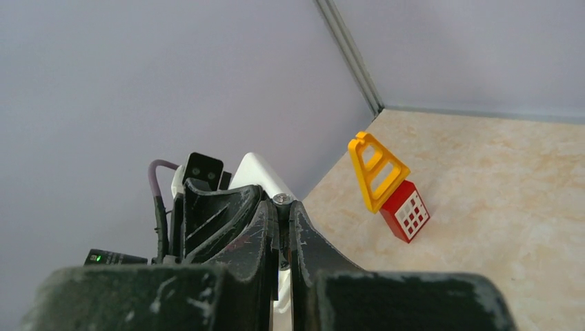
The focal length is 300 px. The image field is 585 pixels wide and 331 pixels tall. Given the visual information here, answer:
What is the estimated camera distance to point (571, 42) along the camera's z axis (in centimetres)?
44.7

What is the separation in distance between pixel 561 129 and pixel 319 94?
499 mm

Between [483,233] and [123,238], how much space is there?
66.4 cm

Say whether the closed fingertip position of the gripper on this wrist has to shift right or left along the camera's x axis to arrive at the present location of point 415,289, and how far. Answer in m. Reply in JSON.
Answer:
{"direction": "right", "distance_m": 0.017}

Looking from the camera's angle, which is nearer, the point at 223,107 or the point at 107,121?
the point at 107,121

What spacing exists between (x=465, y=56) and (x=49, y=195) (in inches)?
32.44

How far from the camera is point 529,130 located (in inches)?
21.23

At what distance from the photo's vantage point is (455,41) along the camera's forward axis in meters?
0.58

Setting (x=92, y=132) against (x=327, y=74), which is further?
(x=327, y=74)

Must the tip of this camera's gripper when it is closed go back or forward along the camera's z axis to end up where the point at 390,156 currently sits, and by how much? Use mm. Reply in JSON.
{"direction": "forward", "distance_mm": 308}

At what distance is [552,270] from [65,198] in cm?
77.2

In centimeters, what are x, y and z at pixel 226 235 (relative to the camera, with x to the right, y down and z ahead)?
(-4.7, 4.8, 21.1)

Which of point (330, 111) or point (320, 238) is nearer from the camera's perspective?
point (320, 238)

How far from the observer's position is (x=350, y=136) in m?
0.88

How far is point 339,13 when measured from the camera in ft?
2.42

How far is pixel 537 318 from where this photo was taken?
1.167ft

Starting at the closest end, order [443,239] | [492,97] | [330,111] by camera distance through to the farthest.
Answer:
[443,239] → [492,97] → [330,111]

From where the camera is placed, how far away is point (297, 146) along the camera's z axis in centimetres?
78.7

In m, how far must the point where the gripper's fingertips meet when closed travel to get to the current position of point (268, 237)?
0.05

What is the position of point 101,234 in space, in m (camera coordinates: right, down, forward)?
(-0.378, 0.133, 0.585)

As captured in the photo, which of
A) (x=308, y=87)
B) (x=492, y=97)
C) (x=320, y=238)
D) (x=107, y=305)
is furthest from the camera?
(x=308, y=87)

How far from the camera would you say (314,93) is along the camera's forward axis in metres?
0.78

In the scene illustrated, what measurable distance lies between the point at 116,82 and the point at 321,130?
49.2cm

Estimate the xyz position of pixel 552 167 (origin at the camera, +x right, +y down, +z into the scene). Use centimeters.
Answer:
(41.4, 0.1, 46.9)

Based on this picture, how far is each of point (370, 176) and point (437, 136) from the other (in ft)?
0.98

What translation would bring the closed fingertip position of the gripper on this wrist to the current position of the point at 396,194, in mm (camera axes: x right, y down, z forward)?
(171, 22, 332)

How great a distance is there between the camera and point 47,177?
0.52 m
